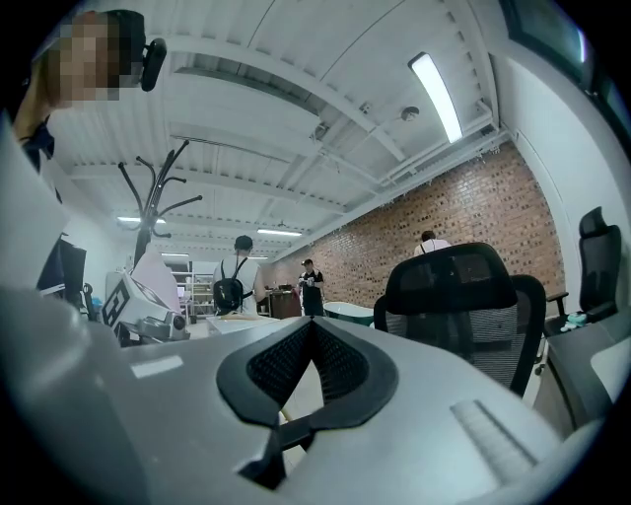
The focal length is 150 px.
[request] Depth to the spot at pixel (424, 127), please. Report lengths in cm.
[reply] ~140.0 cm
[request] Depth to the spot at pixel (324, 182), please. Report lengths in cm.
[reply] ~264.7 cm
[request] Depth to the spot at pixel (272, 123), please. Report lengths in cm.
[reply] ~114.5 cm
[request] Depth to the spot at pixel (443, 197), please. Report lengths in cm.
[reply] ~177.7 cm
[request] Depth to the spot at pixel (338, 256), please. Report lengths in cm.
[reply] ~363.6 cm
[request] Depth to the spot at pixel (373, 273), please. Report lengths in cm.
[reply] ~280.1 cm
